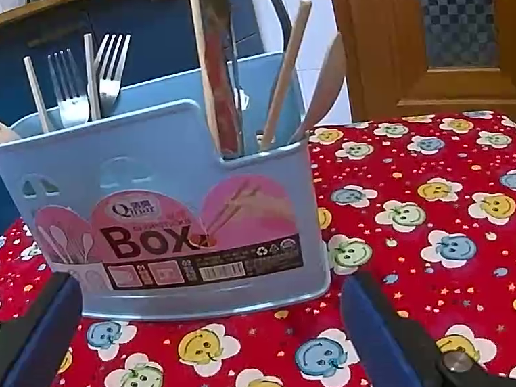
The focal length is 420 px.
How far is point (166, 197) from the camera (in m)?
0.212
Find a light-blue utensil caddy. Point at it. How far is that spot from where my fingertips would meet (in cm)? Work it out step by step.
Where the fingertips would meet: at (212, 283), depth ≈ 12.9 cm
Light-blue utensil caddy: at (153, 146), depth ≈ 20.7 cm
Forward = object depth − fingertip depth = 20.7 − 12.9 = 7.8 cm
Right of the fingertips ≈ -2.9 cm
Down from the fingertips ≈ -4.8 cm
Straight-line distance = √(forward² + right² + down²) = √(7.8² + (-2.9)² + (-4.8)²) = 9.6 cm
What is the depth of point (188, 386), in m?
0.211
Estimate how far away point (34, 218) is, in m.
0.247
